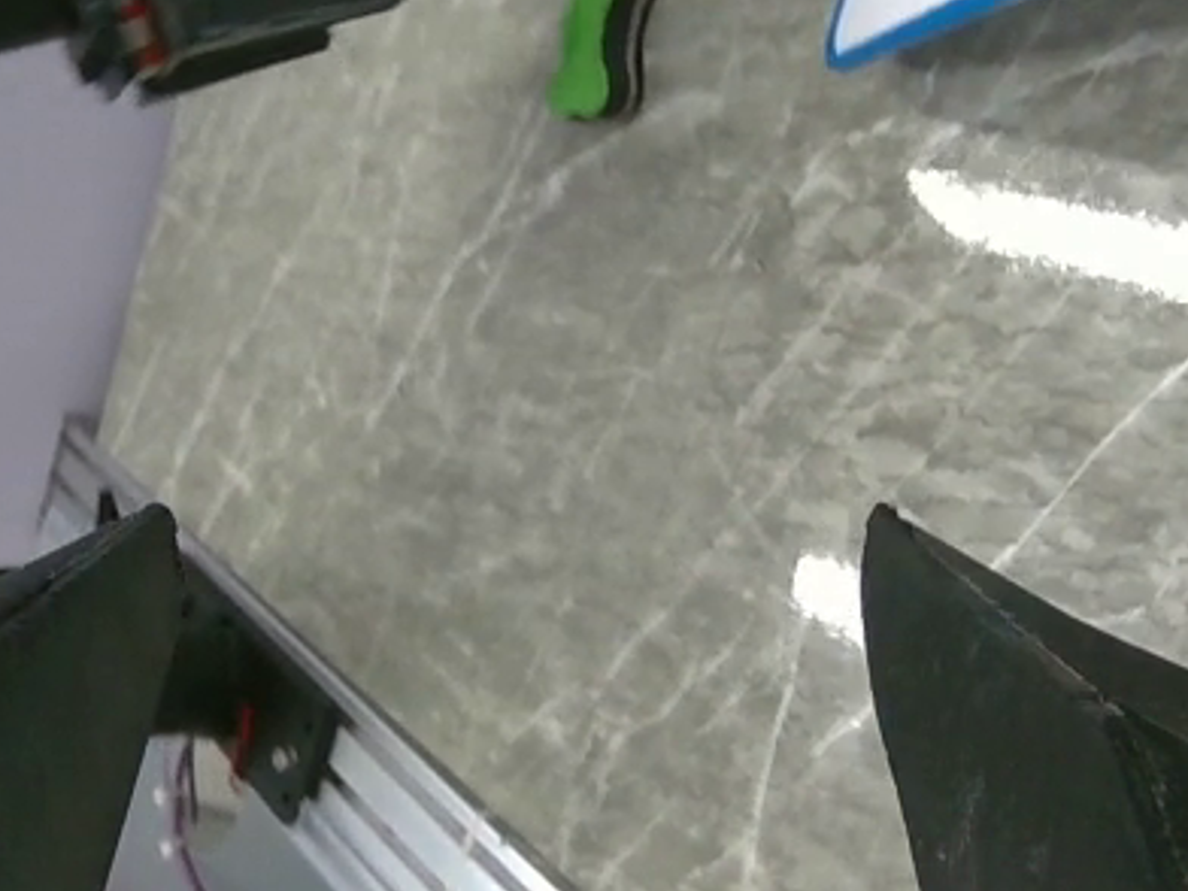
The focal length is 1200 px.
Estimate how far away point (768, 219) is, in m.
0.440
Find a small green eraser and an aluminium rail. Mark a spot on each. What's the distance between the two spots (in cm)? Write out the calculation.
Small green eraser: pixel (604, 31), depth ≈ 48.4 cm
Aluminium rail: pixel (443, 856), depth ≈ 52.6 cm
Difference in the image plane ≈ 35.9 cm
Depth difference = 52.6 - 48.4 = 4.2 cm
Total distance = √(difference in the image plane² + depth difference²) = √(35.9² + 4.2²) = 36.1 cm
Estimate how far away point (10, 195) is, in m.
0.784
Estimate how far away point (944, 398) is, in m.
0.382
